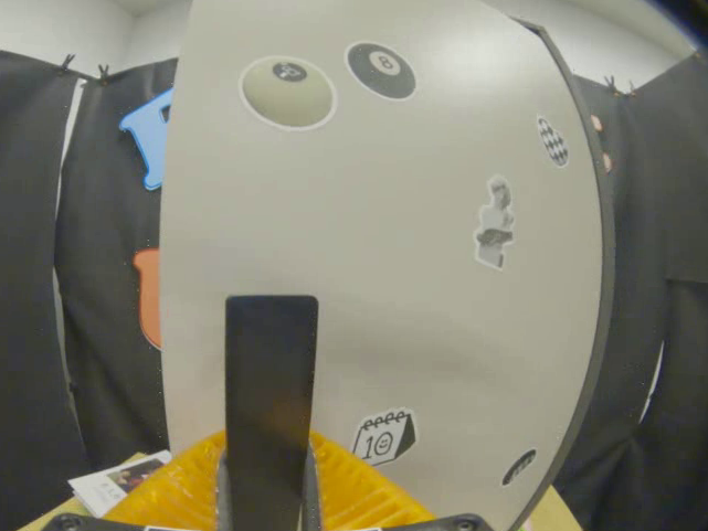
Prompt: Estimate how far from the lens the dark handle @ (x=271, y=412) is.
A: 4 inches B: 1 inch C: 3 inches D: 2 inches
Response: A

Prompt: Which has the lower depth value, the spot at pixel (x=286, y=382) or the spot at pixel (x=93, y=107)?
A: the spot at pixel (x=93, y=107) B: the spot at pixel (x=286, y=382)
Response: B

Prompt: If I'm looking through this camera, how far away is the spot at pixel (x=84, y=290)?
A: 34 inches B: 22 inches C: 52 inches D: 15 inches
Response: A

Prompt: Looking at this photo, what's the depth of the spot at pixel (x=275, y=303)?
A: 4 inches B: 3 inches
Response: A

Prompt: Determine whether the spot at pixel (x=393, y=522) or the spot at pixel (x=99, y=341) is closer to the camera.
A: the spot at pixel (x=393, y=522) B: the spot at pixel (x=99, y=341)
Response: A

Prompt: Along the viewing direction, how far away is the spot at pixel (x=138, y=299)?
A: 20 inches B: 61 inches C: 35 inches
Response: C

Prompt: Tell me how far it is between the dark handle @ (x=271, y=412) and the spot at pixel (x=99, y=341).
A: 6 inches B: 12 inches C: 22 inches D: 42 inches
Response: D

